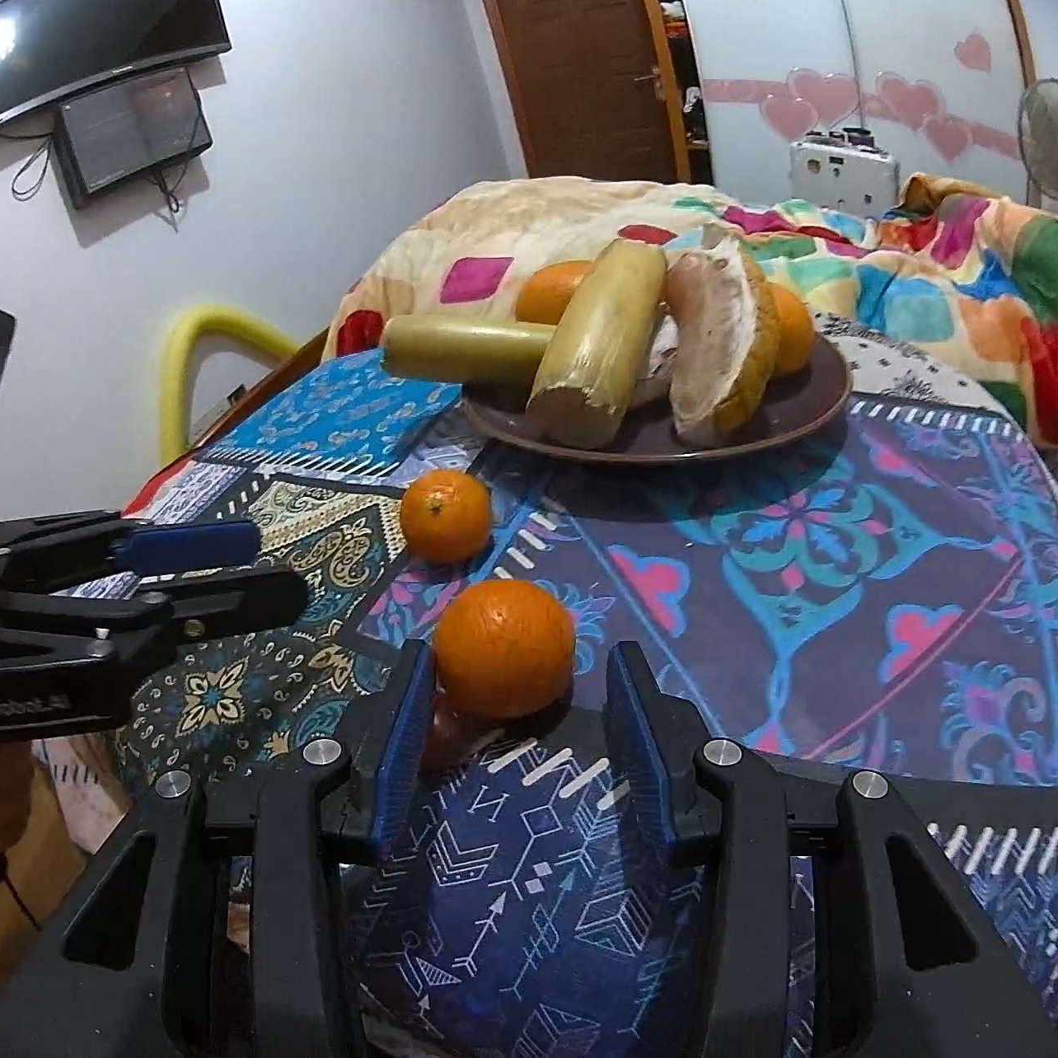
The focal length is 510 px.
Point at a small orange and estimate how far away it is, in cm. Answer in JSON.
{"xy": [501, 643], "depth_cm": 11.3}
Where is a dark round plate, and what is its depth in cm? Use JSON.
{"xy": [803, 401], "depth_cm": 19.8}
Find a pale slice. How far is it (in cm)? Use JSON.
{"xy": [721, 304], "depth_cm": 17.6}
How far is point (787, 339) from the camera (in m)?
0.194
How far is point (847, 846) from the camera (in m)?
0.053
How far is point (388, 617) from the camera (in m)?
0.171
